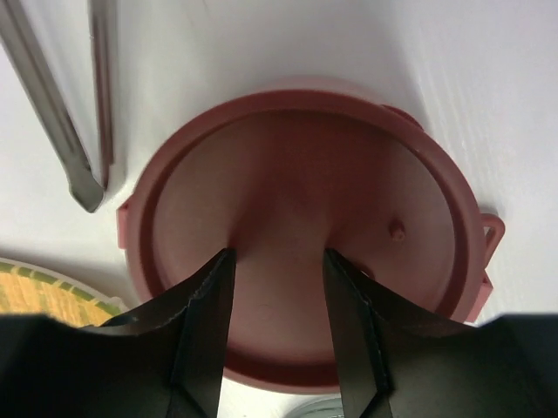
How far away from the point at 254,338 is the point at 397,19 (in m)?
0.166

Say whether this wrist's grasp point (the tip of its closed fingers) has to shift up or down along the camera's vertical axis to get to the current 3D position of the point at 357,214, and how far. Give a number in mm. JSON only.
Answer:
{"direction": "up", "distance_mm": 19}

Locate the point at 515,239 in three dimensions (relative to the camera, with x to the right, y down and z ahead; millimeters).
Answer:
(135, 15, 196)

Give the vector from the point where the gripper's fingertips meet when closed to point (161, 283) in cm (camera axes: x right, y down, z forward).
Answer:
(-5.5, 1.4, 1.0)

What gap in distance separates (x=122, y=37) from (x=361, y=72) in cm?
12.4

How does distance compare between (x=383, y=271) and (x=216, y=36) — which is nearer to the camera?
(x=383, y=271)

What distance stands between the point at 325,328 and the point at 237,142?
9.5 centimetres

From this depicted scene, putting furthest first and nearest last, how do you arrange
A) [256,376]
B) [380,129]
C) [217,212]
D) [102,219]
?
[102,219], [256,376], [217,212], [380,129]

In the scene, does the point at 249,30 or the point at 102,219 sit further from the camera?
the point at 102,219

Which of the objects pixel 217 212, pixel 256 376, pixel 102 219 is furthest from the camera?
pixel 102 219

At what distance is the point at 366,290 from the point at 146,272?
3.99 inches

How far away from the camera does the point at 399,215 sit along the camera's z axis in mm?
133

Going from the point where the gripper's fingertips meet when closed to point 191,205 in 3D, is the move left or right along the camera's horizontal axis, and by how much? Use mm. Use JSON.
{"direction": "left", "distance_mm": 36}

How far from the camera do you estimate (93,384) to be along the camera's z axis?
4.6 cm

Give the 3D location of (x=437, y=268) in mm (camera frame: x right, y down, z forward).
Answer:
(63, 23, 139)

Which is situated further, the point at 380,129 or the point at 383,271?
the point at 383,271

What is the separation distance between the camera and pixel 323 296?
0.155m

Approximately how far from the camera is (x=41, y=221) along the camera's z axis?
23.2 centimetres

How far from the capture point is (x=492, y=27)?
154 mm

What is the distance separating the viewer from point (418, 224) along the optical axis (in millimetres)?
133

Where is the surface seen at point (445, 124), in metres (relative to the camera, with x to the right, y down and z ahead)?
(0.084, -0.045, 0.174)

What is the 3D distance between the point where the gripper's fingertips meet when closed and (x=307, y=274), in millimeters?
15

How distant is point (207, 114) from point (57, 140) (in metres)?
0.135

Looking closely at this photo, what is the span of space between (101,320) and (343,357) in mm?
212

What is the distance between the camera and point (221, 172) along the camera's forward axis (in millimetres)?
135

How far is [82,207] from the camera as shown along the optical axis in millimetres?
209

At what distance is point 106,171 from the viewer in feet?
0.684
